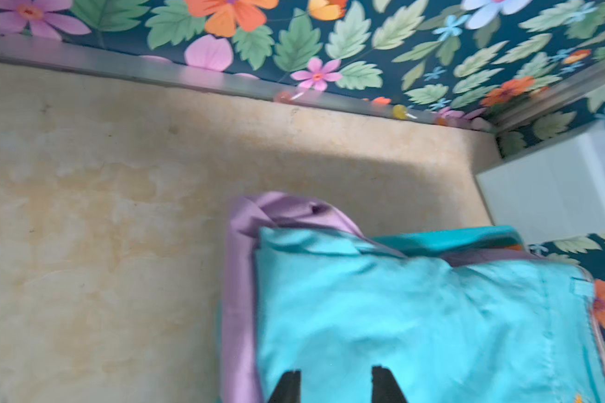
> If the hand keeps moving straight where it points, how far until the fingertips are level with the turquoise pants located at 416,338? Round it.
3 inches.
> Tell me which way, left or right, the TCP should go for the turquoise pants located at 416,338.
Right.
